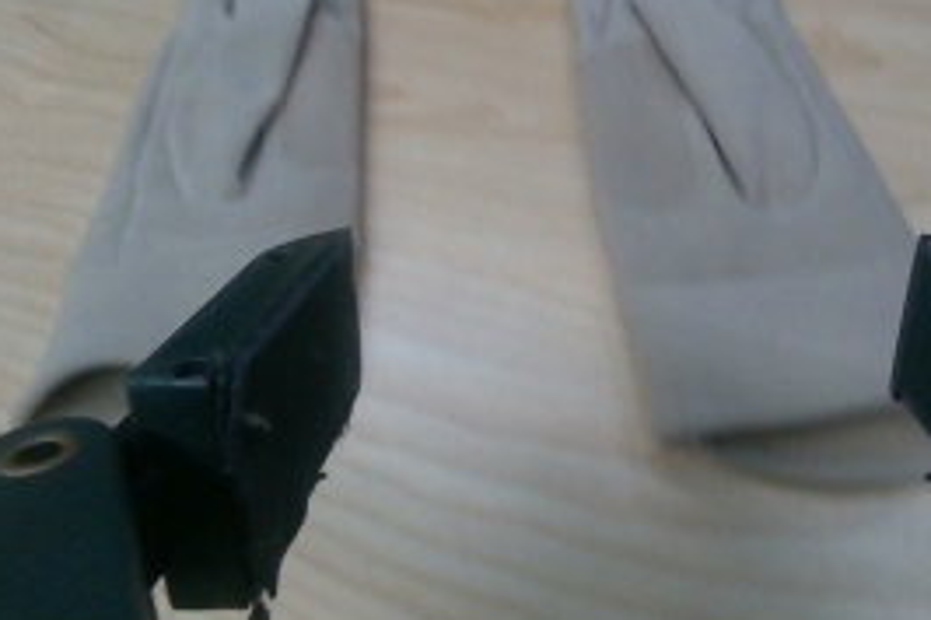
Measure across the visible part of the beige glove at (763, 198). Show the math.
True size ≈ 8.8 cm
Edges: (603, 239), (875, 171)
Size in the image = √((875 − 603)² + (239 − 171)²) = 280 px
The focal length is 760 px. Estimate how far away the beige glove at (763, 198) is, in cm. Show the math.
Depth = focal length × true size / size in the image = 760 × 8.8 / 280 = 23.9 cm
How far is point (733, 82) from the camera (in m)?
0.244
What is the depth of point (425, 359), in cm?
21.2
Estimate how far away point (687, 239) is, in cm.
21.7
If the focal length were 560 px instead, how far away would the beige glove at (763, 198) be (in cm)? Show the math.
Depth = focal length × true size / size in the image = 560 × 8.8 / 280 = 17.6 cm
